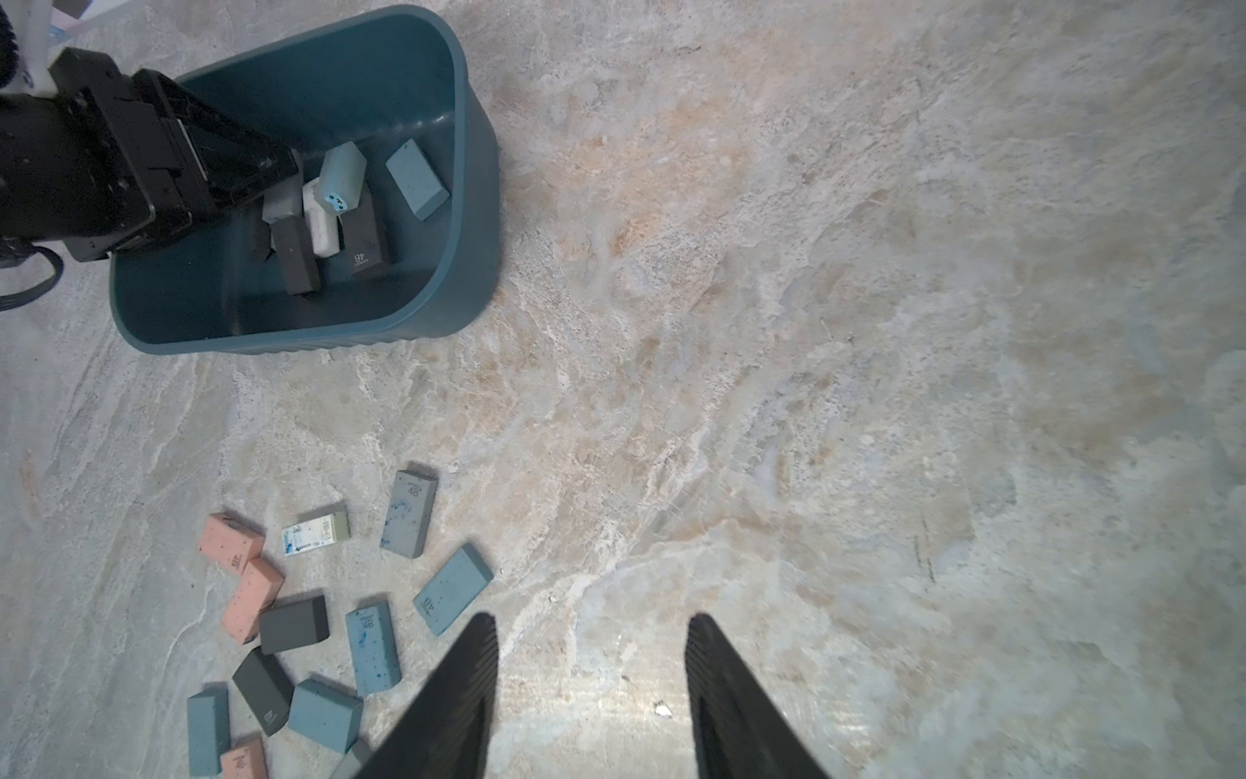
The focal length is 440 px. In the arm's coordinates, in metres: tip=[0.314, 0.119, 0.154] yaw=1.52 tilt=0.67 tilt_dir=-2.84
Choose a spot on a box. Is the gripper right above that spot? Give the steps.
Box: pixel (431, 318)
Spot straight below the gripper: (667, 537)
Gap right in the picture: about -0.112 m
Gap up in the picture: about 0.103 m
Picture right, in the arm's axes = (cos(yaw), sin(yaw)) = (cos(1.52), sin(1.52)) = (0.051, 0.999)
Picture up, in the arm's axes = (-sin(yaw), cos(yaw)) = (-0.999, 0.051)
Move = gap right * picture right + gap up * picture up = -0.112 * (0.051, 0.999) + 0.103 * (-0.999, 0.051) = (-0.109, -0.107) m
Target = tip + move = (0.314, 0.119) + (-0.109, -0.107) = (0.205, 0.012) m
Length of the move = sqrt((-0.109)^2 + (-0.107)^2) = 0.153 m
Lined up (within 0.02 m)? 0.153 >= 0.02, so no
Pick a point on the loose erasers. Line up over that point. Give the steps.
Loose erasers: pixel (295, 626)
Spot straight below the gripper: (667, 537)
Gap right in the picture: about -0.229 m
Gap up in the picture: about -0.061 m
Picture right, in the arm's axes = (cos(yaw), sin(yaw)) = (cos(1.52), sin(1.52)) = (0.051, 0.999)
Picture up, in the arm's axes = (-sin(yaw), cos(yaw)) = (-0.999, 0.051)
Move = gap right * picture right + gap up * picture up = -0.229 * (0.051, 0.999) + (-0.061) * (-0.999, 0.051) = (0.049, -0.232) m
Target = tip + move = (0.314, 0.119) + (0.049, -0.232) = (0.363, -0.113) m
Length of the move = sqrt(0.049^2 + (-0.232)^2) = 0.237 m
Lined up already (within 0.02 m)? 0.237 >= 0.02, so no
